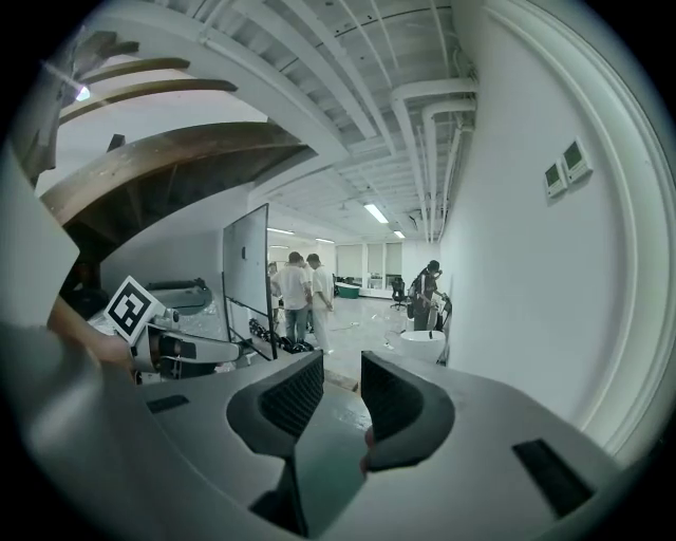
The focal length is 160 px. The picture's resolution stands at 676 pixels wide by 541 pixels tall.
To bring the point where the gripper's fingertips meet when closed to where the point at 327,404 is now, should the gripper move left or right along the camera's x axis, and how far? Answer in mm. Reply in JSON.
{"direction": "left", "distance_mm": 123}

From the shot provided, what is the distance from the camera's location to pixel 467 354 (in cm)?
111.0

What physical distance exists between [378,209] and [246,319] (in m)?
2.790

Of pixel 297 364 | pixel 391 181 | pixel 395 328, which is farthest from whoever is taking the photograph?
pixel 395 328

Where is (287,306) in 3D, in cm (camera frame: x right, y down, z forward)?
(-84.3, 52.2, 238.7)

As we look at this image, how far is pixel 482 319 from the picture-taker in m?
0.907

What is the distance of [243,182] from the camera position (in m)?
1.844

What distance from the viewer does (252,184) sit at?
2036mm

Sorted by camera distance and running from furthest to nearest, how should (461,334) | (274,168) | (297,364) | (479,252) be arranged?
1. (274,168)
2. (461,334)
3. (479,252)
4. (297,364)

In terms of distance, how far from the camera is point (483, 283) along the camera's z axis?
95.8 centimetres

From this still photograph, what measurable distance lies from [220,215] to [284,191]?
125.2cm

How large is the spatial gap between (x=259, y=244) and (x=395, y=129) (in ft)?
4.933

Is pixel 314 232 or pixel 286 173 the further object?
pixel 314 232

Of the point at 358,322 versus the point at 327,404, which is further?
the point at 358,322

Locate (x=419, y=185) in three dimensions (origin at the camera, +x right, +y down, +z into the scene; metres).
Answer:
(0.941, -1.067, 1.684)

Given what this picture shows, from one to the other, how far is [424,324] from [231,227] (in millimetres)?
3345

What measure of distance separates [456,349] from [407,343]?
0.752 metres

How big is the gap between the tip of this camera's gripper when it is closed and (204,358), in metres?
0.176

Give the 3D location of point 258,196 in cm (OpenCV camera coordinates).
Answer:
(-134.4, -124.4, 224.8)

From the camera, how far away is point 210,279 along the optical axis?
1726mm

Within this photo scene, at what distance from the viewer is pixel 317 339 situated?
2538 millimetres

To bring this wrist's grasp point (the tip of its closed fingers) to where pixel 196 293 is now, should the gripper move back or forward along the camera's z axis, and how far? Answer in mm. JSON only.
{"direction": "forward", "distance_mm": 622}

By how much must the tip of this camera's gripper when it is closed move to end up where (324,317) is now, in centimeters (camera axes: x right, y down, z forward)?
(-27.0, 65.4, 239.6)

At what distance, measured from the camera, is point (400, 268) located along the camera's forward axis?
4620 millimetres

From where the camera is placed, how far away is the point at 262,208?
3.842 ft

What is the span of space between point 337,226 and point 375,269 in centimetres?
169.6

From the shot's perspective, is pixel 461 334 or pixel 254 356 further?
pixel 254 356
